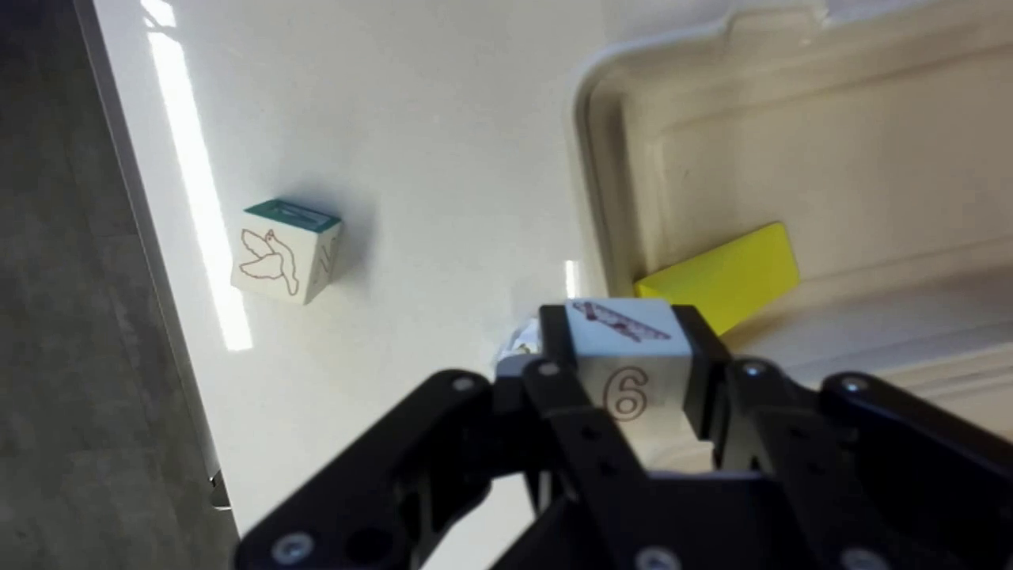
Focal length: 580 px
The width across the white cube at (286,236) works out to 1.5 in.
